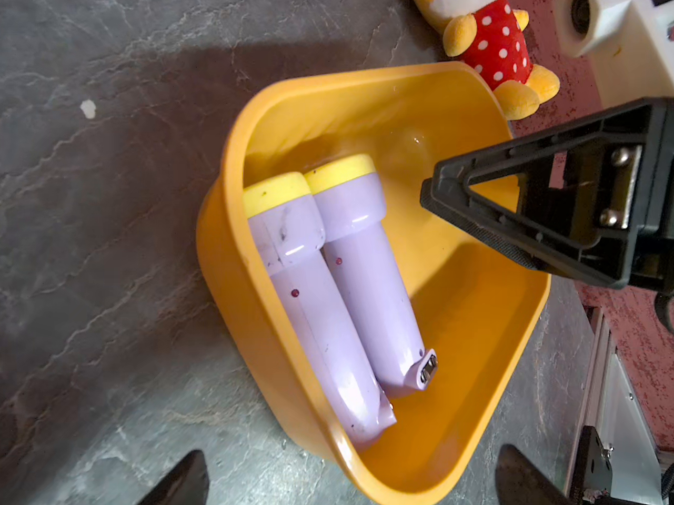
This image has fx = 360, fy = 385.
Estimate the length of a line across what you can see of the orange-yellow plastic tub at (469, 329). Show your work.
True size: about 16.1 cm
Edges: (321, 76), (438, 501)
Size in pixels = sqrt((438 - 321)^2 + (501 - 76)^2) = 441 px
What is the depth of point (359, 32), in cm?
27.6
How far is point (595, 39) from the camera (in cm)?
16.3
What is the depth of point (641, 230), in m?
0.131
